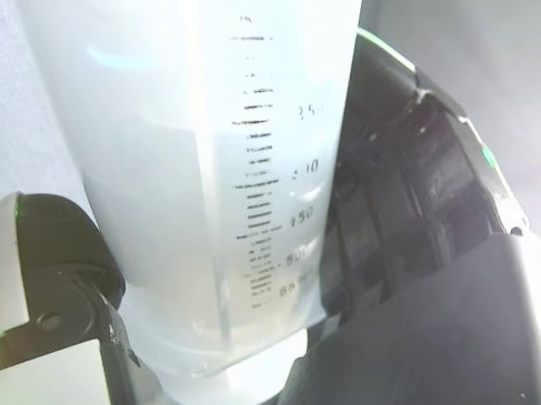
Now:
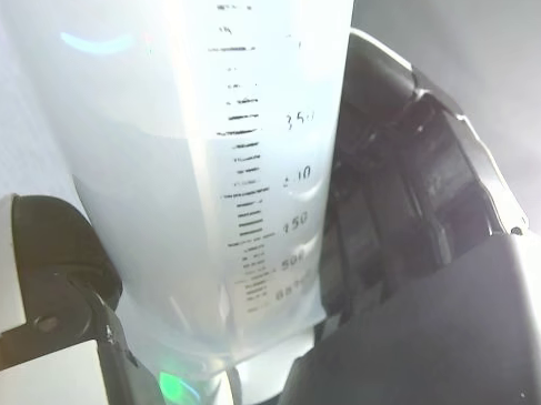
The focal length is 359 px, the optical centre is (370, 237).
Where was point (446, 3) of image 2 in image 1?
[475, 4]
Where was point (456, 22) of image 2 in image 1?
[484, 24]
